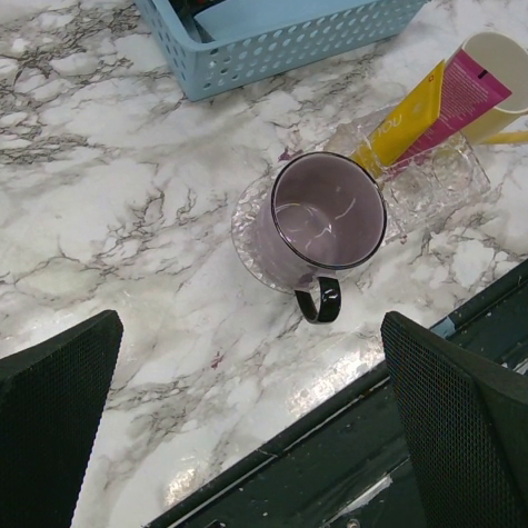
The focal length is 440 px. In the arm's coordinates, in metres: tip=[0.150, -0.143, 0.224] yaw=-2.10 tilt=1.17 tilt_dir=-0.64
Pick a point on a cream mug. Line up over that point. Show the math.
Cream mug: pixel (495, 50)
Where the gripper would land: (196, 361)
Offset right in the picture: about 0.244 m
Offset up in the picture: about 0.268 m
Picture right, in the arm's axes = (cos(yaw), sin(yaw)) = (cos(-2.10), sin(-2.10)) = (-0.505, -0.863)
Picture up, in the arm's axes = (-sin(yaw), cos(yaw)) = (0.863, -0.505)
Move = offset right * picture right + offset up * picture up = 0.244 * (-0.505, -0.863) + 0.268 * (0.863, -0.505) = (0.108, -0.346) m
New position = tip + move = (0.150, -0.143) + (0.108, -0.346) = (0.258, -0.489) m
Length of the move = sqrt(0.108^2 + (-0.346)^2) = 0.362 m
Lined up already (within 0.02 m)? 0.362 >= 0.02, so no
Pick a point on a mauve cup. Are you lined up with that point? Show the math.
Mauve cup: pixel (322, 219)
Where the gripper would land: (196, 361)
Offset right in the picture: about 0.105 m
Offset up in the picture: about 0.124 m
Picture right, in the arm's axes = (cos(yaw), sin(yaw)) = (cos(-2.10), sin(-2.10)) = (-0.505, -0.863)
Picture up, in the arm's axes = (-sin(yaw), cos(yaw)) = (0.863, -0.505)
Move = offset right * picture right + offset up * picture up = 0.105 * (-0.505, -0.863) + 0.124 * (0.863, -0.505) = (0.054, -0.153) m
New position = tip + move = (0.150, -0.143) + (0.054, -0.153) = (0.204, -0.296) m
Length of the move = sqrt(0.054^2 + (-0.153)^2) = 0.162 m
Lined up (within 0.02 m)? 0.162 >= 0.02, so no
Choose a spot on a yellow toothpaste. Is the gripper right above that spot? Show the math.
Yellow toothpaste: pixel (416, 113)
Where the gripper would land: (196, 361)
Offset right in the picture: about 0.130 m
Offset up in the picture: about 0.158 m
Picture right, in the arm's axes = (cos(yaw), sin(yaw)) = (cos(-2.10), sin(-2.10)) = (-0.505, -0.863)
Picture up, in the arm's axes = (-sin(yaw), cos(yaw)) = (0.863, -0.505)
Move = offset right * picture right + offset up * picture up = 0.130 * (-0.505, -0.863) + 0.158 * (0.863, -0.505) = (0.071, -0.192) m
New position = tip + move = (0.150, -0.143) + (0.071, -0.192) = (0.221, -0.335) m
Length of the move = sqrt(0.071^2 + (-0.192)^2) = 0.205 m
Lined up (within 0.02 m)? 0.205 >= 0.02, so no
